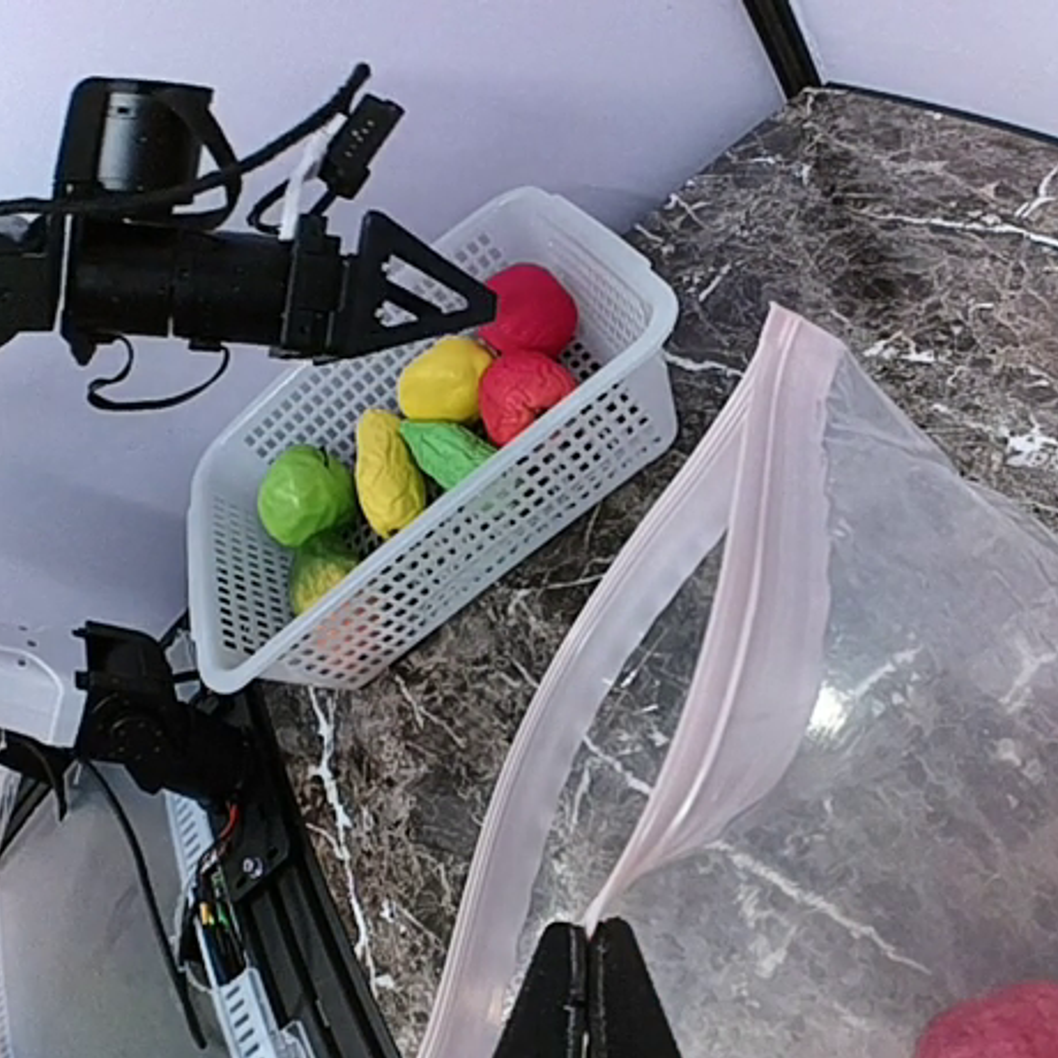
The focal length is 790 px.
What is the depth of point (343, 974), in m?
0.40
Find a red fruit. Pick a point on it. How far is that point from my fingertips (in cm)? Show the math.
Where the fingertips would meet: at (589, 953), depth ~ 9.4 cm
Red fruit: at (523, 385), depth ~ 47.6 cm
Ahead = object depth - fingertip depth = 47.6 - 9.4 = 38.2 cm
Right of the fingertips ~ -3.9 cm
Down from the fingertips ~ -15.5 cm
Straight-line distance = sqrt(ahead**2 + right**2 + down**2) = sqrt(38.2**2 + (-3.9)**2 + (-15.5)**2) = 41.4 cm
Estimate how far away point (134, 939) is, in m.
0.49
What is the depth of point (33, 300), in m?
0.28
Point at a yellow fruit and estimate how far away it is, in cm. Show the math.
Location: (389, 481)
Opposite edges: (358, 482), (411, 460)
Apparent span = sqrt((411 - 358)**2 + (482 - 460)**2) = 57 px
Real span ~ 4.1 cm
Distance from the camera = focal length * real span / apparent span = 790 * 4.1 / 57 = 56.8 cm
